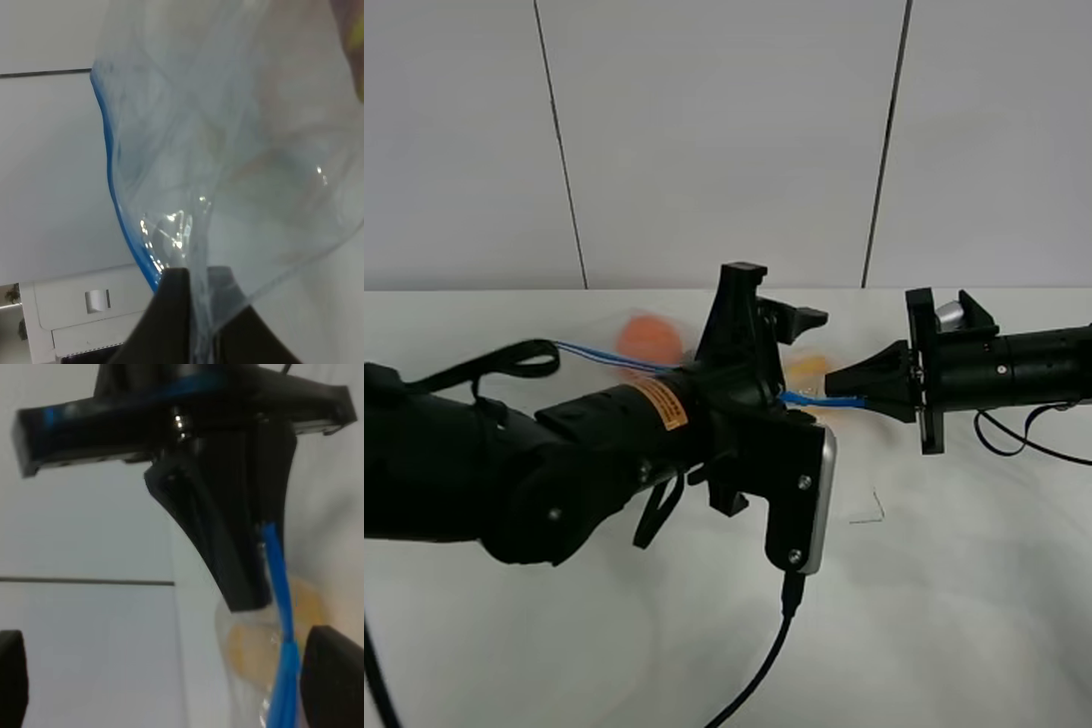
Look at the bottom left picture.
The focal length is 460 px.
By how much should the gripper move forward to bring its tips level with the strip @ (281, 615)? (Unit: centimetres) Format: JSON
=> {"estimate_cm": 8.9}
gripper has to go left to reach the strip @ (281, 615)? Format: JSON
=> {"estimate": false}
